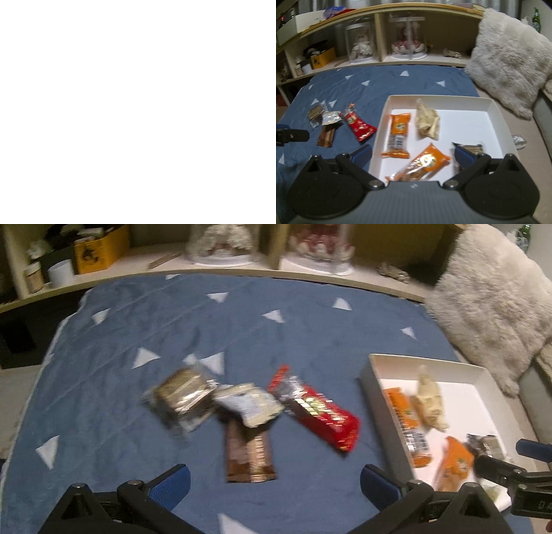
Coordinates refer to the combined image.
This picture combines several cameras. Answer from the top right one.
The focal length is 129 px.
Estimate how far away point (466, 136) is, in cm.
31.4
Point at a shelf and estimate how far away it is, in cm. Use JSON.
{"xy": [396, 61], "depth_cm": 56.5}
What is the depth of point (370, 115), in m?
0.365
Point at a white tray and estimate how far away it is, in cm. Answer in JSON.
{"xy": [498, 112], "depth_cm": 31.0}
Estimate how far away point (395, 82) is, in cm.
46.8
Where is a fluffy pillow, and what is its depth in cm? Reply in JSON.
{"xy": [512, 57], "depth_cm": 30.2}
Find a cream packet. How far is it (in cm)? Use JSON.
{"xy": [427, 123], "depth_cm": 29.8}
